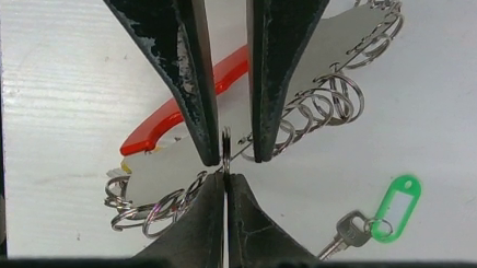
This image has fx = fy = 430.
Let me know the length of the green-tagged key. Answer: Around 4.9 cm.
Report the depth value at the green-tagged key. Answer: Around 27.8 cm.
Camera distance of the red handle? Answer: Around 23.8 cm.
